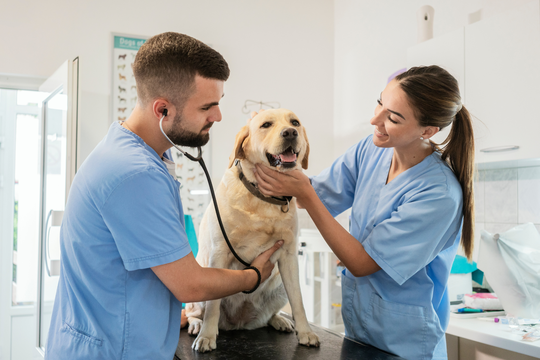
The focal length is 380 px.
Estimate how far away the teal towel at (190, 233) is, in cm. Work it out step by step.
Opposite edges: (184, 214), (195, 257)
True span ≈ 20.1 cm
Apparent span = sqrt((195 - 184)^2 + (257 - 214)^2) = 44 px
Distance = focal length * true span / apparent span = 380 * 20.1 / 44 = 173.6 cm
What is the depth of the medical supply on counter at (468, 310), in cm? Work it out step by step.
Opposite edges: (457, 310), (483, 310)
True span ≈ 13.2 cm
Apparent span = 483 - 457 = 26 px
Distance = focal length * true span / apparent span = 380 * 13.2 / 26 = 192.9 cm
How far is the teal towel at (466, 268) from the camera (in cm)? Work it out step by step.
Opposite edges: (452, 263), (483, 275)
True span ≈ 17.4 cm
Apparent span = sqrt((483 - 452)^2 + (275 - 263)^2) = 33 px
Distance = focal length * true span / apparent span = 380 * 17.4 / 33 = 200.4 cm
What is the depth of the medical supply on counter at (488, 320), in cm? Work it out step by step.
Opposite edges: (477, 319), (497, 320)
True span ≈ 10.2 cm
Apparent span = sqrt((497 - 477)^2 + (320 - 319)^2) = 20 px
Distance = focal length * true span / apparent span = 380 * 10.2 / 20 = 193.8 cm
